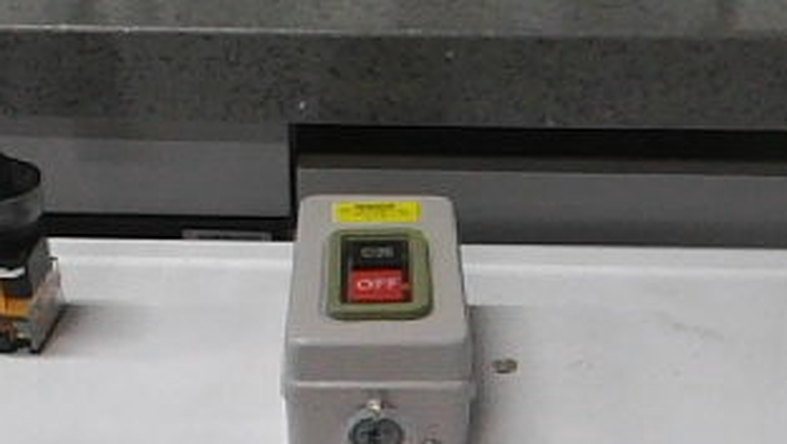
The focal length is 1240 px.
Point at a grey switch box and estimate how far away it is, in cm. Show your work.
Location: (379, 384)
Endpoints: (286, 330), (470, 330)
Apparent size = 470 - 286 = 184 px
True size: about 5.6 cm
Distance = focal length * true size / apparent size = 1240 * 5.6 / 184 = 37.7 cm
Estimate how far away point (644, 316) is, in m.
0.47
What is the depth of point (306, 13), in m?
0.50
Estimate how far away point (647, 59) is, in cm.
47.2
